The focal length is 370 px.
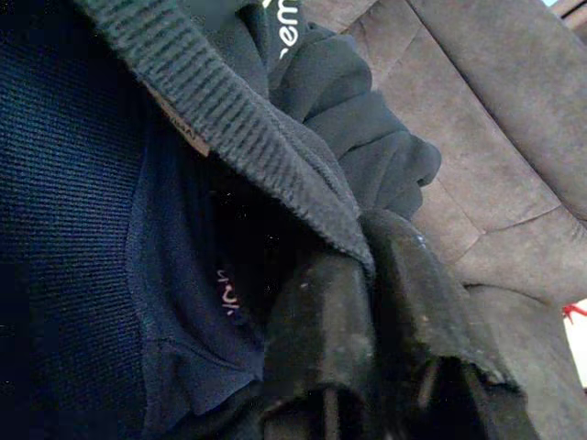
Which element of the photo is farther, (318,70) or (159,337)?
(318,70)

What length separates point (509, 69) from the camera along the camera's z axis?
0.74 m

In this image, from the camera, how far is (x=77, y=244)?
82 mm

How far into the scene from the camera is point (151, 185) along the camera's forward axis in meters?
0.09

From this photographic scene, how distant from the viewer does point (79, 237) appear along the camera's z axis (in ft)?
0.27

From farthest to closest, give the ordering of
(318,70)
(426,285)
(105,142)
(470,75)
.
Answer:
(470,75) > (318,70) > (105,142) > (426,285)

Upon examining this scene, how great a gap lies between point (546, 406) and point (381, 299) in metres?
0.81

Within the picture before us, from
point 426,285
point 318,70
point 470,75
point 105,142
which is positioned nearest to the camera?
point 426,285

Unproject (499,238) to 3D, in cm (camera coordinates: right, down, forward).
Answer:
(45.5, 5.1, 82.4)

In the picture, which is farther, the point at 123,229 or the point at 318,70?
the point at 318,70

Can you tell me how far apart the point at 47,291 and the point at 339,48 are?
0.585 ft

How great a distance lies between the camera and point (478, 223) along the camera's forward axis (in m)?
0.82

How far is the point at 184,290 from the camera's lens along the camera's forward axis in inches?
3.92

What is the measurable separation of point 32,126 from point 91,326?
0.05m

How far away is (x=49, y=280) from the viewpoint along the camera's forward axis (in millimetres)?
81

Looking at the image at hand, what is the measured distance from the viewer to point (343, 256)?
0.210ft

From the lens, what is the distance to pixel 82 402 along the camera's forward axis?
91 mm

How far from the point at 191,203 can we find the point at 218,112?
4.0 centimetres

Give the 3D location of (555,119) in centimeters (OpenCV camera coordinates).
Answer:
(52.5, -19.3, 74.6)

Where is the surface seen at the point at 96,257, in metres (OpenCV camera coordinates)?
(-0.045, 0.010, 0.085)

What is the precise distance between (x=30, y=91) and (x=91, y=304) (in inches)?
1.87

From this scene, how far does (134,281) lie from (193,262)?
15 millimetres

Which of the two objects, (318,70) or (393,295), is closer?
(393,295)
